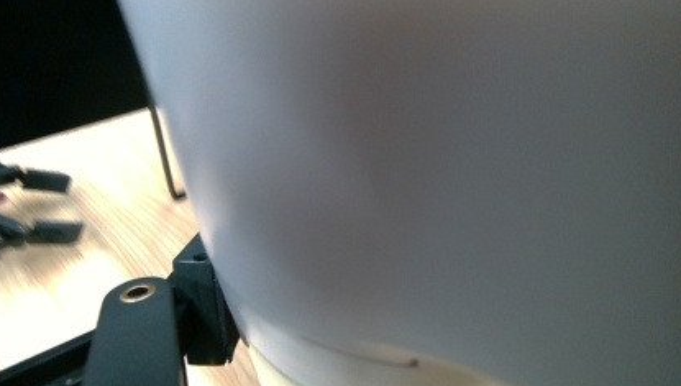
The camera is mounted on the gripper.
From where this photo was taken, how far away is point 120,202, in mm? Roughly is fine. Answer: around 425 mm
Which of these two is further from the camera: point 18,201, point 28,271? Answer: point 18,201
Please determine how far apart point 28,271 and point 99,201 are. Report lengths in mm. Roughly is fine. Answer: around 108 mm
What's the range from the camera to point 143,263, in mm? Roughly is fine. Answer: around 360 mm
